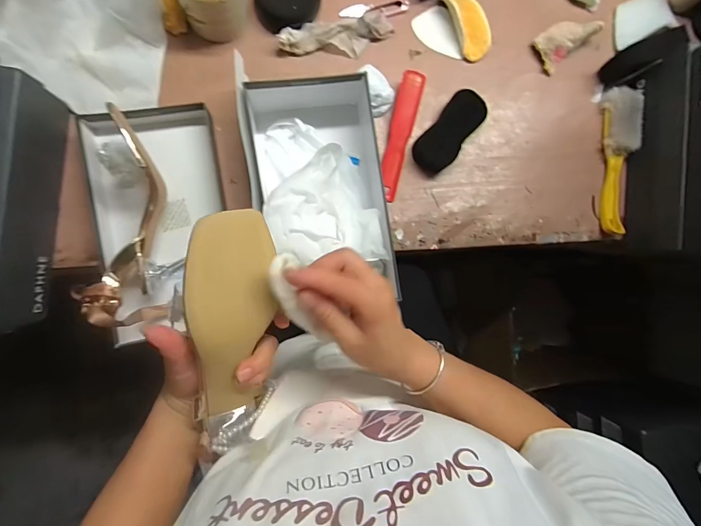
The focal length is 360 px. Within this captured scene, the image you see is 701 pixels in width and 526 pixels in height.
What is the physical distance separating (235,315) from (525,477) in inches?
10.23

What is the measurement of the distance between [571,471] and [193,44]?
2.178ft

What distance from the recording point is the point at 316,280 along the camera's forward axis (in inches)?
11.07

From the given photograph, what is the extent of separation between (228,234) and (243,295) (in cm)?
5.3

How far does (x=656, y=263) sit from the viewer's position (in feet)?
2.786

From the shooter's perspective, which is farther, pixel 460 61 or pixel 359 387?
pixel 460 61

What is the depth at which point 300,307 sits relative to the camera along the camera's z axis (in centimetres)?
29.1

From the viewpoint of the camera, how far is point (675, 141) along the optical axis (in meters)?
0.518

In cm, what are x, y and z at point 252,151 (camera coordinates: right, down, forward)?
(-12.1, -13.7, 43.9)

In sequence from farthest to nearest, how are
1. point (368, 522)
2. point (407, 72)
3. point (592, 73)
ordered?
1. point (592, 73)
2. point (407, 72)
3. point (368, 522)

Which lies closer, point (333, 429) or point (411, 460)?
point (411, 460)

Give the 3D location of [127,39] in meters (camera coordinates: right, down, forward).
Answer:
(-0.301, -0.303, 0.483)

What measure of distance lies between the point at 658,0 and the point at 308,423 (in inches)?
32.03

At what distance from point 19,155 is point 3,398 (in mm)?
1231

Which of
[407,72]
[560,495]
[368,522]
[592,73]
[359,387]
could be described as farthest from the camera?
[592,73]

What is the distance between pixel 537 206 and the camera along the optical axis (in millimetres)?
575

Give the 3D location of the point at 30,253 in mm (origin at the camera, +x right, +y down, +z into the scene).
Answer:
(-403, -12, 450)

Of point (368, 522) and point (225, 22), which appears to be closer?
point (368, 522)

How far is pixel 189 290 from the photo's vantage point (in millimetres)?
281

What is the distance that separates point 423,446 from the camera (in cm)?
26.9

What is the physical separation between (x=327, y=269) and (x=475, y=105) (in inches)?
15.79

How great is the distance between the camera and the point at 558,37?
1.813 feet

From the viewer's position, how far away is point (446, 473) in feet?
0.813
